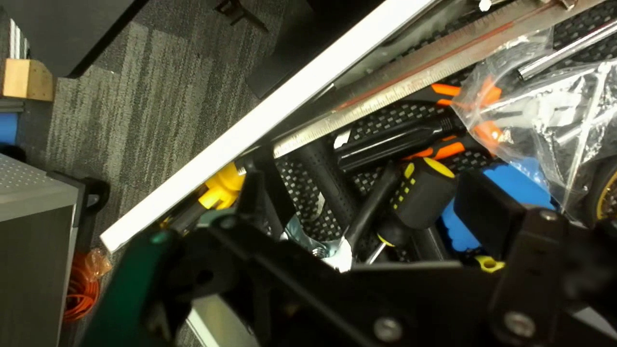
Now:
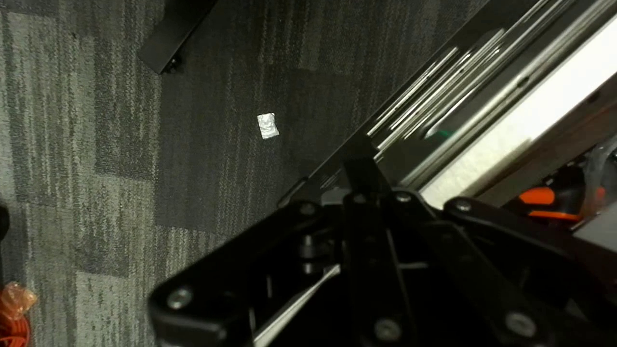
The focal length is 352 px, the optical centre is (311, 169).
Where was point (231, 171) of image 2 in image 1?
hidden
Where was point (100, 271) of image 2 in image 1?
hidden
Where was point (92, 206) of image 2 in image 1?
hidden
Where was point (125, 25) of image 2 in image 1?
[240, 53]
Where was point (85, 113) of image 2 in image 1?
[190, 120]
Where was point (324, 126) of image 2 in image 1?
hidden
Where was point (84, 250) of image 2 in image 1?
hidden
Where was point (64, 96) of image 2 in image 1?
[178, 103]
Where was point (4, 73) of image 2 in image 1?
[137, 76]
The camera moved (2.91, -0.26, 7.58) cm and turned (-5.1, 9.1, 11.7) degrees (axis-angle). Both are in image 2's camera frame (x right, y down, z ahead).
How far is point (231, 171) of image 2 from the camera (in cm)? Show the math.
Match in image 1: hidden, so can't triangulate
Depth: about 103.0 cm
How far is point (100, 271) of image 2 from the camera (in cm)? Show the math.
Match in image 1: hidden, so can't triangulate
Depth: about 115.8 cm
